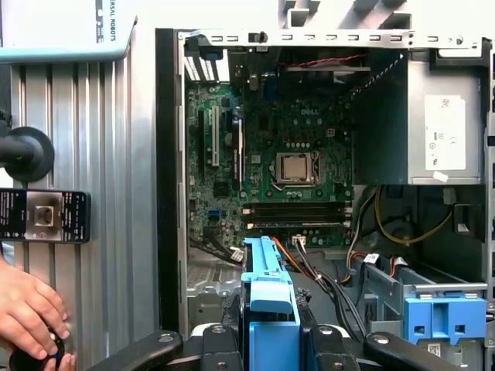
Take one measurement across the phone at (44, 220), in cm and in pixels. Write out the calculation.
Real size ~ 7.8 cm
Edges: (44, 241), (45, 189)
Size in the image = sqrt((45 - 44)**2 + (241 - 189)**2) = 52 px
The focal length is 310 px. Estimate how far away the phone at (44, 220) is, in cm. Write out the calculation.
Distance from the camera = focal length * real size / size in the image = 310 * 7.8 / 52 = 46.5 cm
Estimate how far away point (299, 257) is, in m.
0.439
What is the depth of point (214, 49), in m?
0.305
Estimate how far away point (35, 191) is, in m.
0.452
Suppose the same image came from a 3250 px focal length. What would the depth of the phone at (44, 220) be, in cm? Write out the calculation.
Distance from the camera = focal length * real size / size in the image = 3250 * 7.8 / 52 = 487.5 cm
